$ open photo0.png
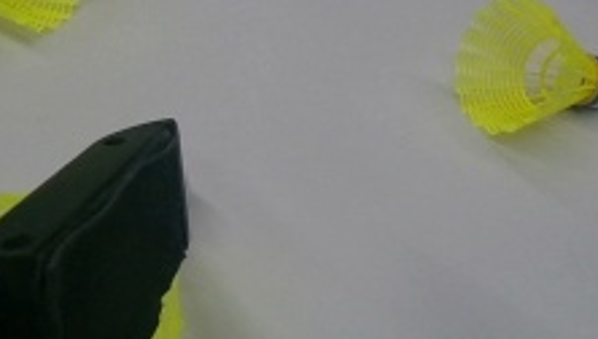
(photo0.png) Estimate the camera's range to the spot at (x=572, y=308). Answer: 7.6 in
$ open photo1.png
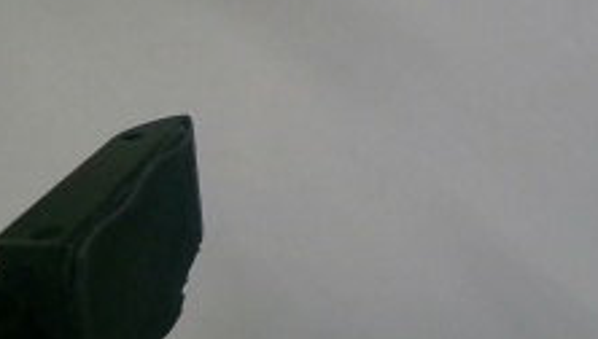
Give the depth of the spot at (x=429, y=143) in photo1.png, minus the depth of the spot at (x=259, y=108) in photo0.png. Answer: -1.9 in
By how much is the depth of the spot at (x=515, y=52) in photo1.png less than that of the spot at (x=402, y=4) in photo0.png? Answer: 3.8 in
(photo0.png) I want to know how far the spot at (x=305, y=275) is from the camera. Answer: 7.7 in
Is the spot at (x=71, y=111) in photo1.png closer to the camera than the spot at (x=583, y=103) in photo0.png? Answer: Yes
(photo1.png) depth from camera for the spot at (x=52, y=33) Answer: 9.2 in
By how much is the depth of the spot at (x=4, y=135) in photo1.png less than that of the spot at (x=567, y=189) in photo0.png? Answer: 1.5 in
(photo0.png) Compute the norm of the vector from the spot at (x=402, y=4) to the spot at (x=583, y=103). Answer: 5.1 in
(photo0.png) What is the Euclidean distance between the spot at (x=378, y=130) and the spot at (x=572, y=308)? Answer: 4.2 in
